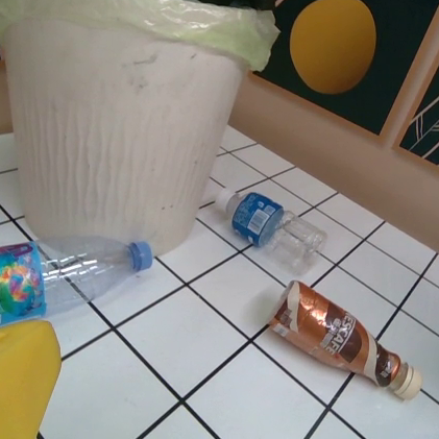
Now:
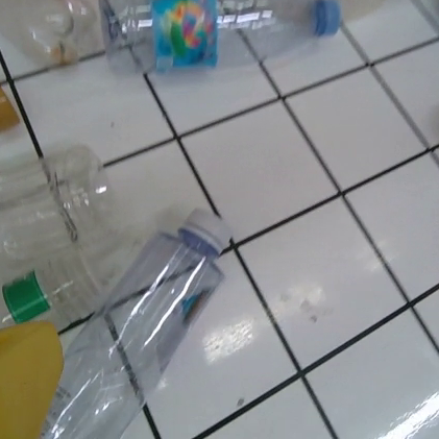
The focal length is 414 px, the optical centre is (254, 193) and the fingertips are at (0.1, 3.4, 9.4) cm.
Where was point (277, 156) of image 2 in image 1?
[116, 383]
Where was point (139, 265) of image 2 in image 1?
out of view
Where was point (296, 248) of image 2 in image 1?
out of view
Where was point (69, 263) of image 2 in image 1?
out of view
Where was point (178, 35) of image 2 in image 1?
[6, 294]
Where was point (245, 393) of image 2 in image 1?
out of view
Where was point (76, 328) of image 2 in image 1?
out of view
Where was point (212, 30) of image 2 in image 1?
[38, 284]
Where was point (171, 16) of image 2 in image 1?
out of view
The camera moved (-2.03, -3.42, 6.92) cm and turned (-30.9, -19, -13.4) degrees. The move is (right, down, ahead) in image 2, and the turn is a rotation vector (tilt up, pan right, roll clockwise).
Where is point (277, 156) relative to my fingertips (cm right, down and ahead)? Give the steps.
Same point in image 1: (116, 383)
Lens distortion: small
Without the rotation = (116, 383) rotated by (30.9, 19, 13.4) degrees = (254, 127)
Shift in y = 127 - 156 = -29 px
Pixels from centre = 127 - 193 = -66 px
Depth = (focal length * move down - pixels from centre * move ahead) / shift = (414 * (-3.42) - (-66) * 6.92) / (-29) = (-1415.88 - (-456.72)) / (-29) = -959.16 / (-29) = 33.1 cm
Right of the camera = (x - centre x) * depth / focal length = (277 - 254) * 33.1 / 414 = 1.8 cm
Down from the camera = (y - centre y) * depth / focal length = (156 - 193) * 33.1 / 414 = -3.0 cm
Offset = (right, down, depth) - fingertips = (1.8, -3.0, 33.1) - (0.1, 3.4, 9.4) = (1.7, -6.4, 23.7) cm
Between the fingers? no
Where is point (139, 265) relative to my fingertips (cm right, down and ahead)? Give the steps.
Same point in image 1: out of view, so can't triangulate
Depth: about 28.2 cm
Right of the camera = (x - centre x) * depth / focal length = (139 - 254) * 28.2 / 414 = -7.8 cm
Down from the camera = (y - centre y) * depth / focal length = (265 - 193) * 28.2 / 414 = 4.9 cm
Offset = (right, down, depth) - fingertips = (-7.8, 4.9, 28.2) - (0.1, 3.4, 9.4) = (-7.9, 1.5, 18.8) cm
Between the fingers? no
